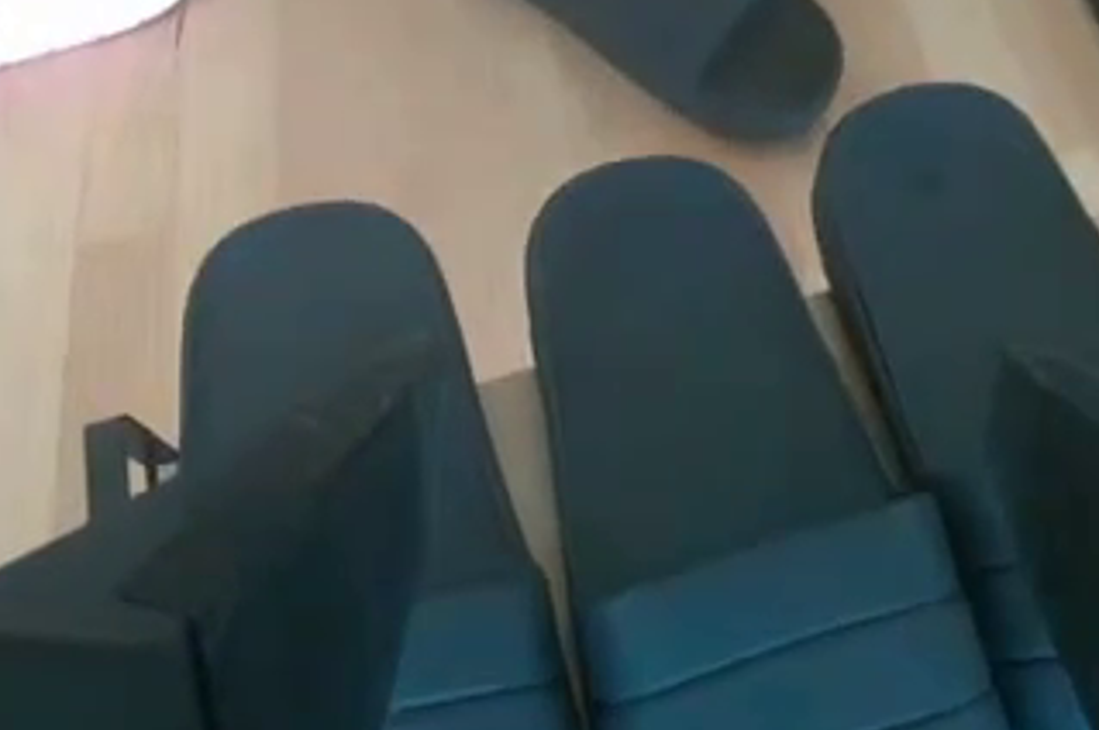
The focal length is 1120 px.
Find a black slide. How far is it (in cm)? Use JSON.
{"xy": [783, 666], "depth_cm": 20.9}
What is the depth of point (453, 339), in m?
0.304
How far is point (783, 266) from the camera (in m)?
0.318
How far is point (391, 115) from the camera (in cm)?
55.8
